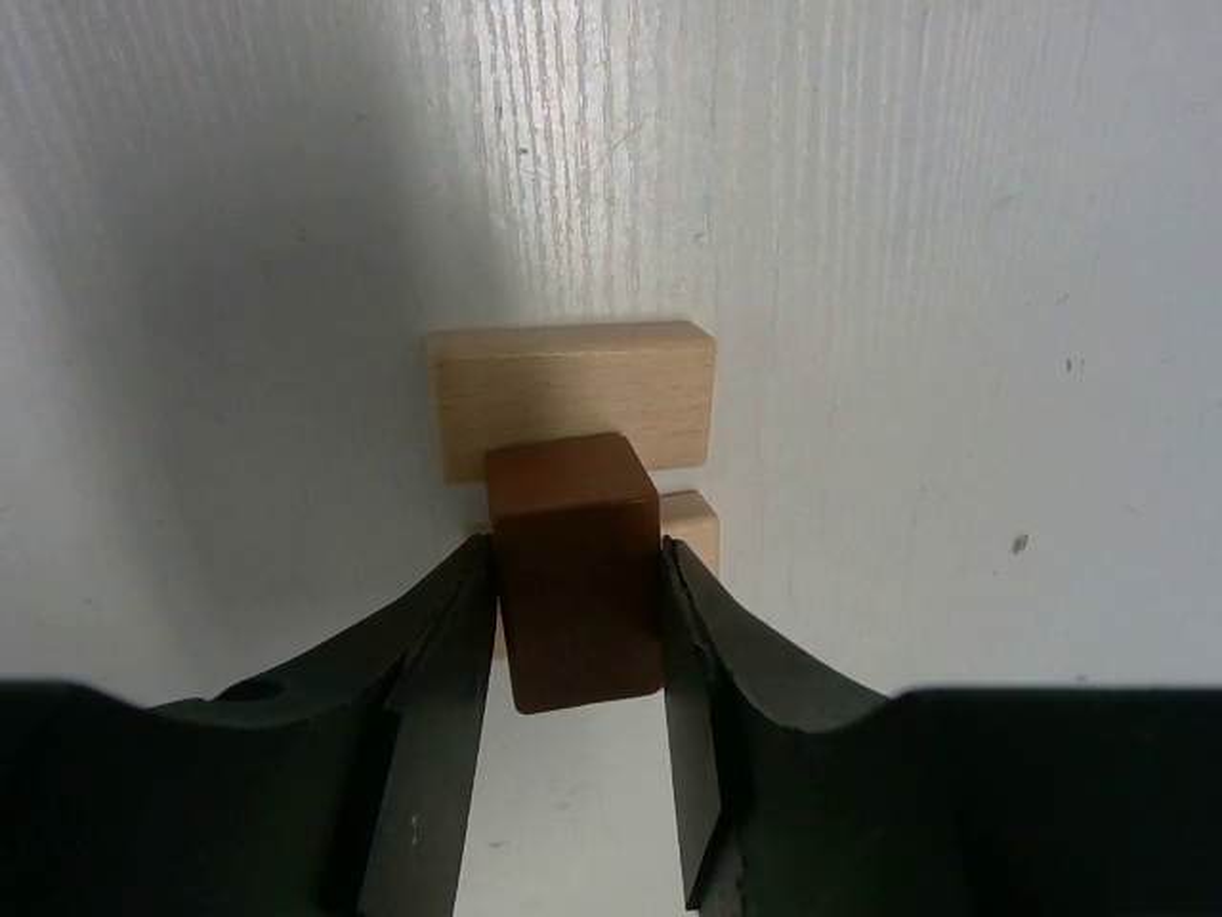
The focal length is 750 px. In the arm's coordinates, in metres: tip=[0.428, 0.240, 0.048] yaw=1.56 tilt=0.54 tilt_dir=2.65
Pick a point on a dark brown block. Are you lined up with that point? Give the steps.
Dark brown block: at (569, 501)
Where the gripper would land: (579, 553)
Gap right in the picture ≈ -0.004 m
Gap up in the picture ≈ 0.017 m
Picture right, in the arm's axes = (cos(yaw), sin(yaw)) = (cos(1.56), sin(1.56)) = (0.011, 1.000)
Picture up, in the arm's axes = (-sin(yaw), cos(yaw)) = (-1.000, 0.011)
Move = gap right × picture right + gap up × picture up = -0.004 × (0.011, 1.000) + 0.017 × (-1.000, 0.011) = (-0.017, -0.004) m
Goal = tip + move = (0.428, 0.240) + (-0.017, -0.004) = (0.411, 0.236) m
Length of the move = √((-0.017)² + (-0.004)²) = 0.017 m
Lined up (within 0.02 m)? 0.017 < 0.02, so yes
